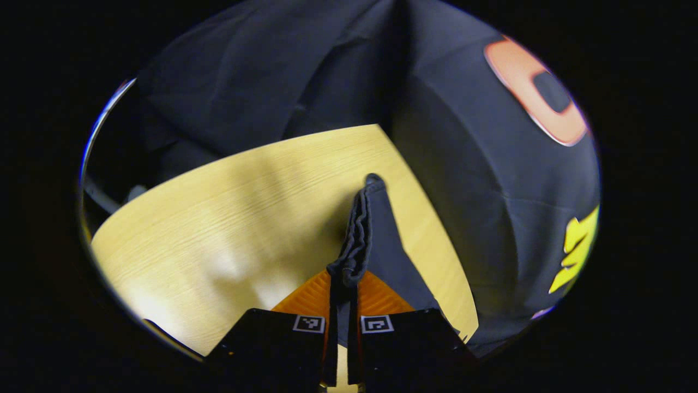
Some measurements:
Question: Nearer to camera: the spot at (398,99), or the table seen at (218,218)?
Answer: Looks like the table seen at (218,218).

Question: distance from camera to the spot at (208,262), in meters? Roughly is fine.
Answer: 0.15 meters or so.

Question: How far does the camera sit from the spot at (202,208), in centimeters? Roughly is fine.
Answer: It's 16 centimeters away.

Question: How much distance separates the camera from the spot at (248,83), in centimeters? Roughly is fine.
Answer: Around 34 centimeters.

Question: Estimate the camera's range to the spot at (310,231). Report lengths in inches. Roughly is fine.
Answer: About 9 inches.

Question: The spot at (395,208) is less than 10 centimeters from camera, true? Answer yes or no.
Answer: no

